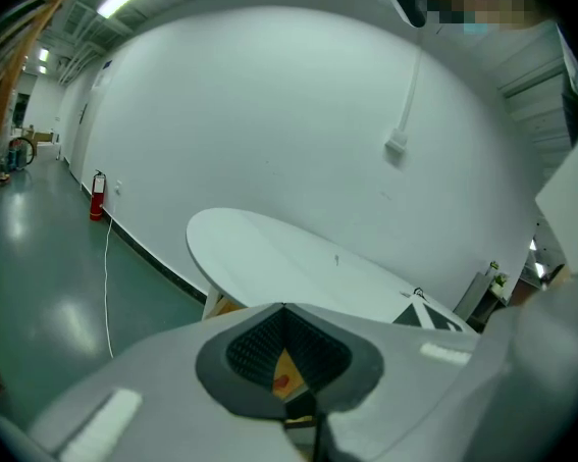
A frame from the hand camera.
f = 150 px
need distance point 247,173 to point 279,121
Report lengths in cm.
The direct distance between point 247,173 and point 279,121 works out to 30.0 cm.

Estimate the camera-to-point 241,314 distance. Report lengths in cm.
From the lens, point 241,314 is about 8.8 cm away.

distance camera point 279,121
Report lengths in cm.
Looking through the camera, point 279,121 is about 63.9 cm away.

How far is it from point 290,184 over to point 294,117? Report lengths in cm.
Going straight from point 290,184 to point 294,117 covers 32.5 cm.

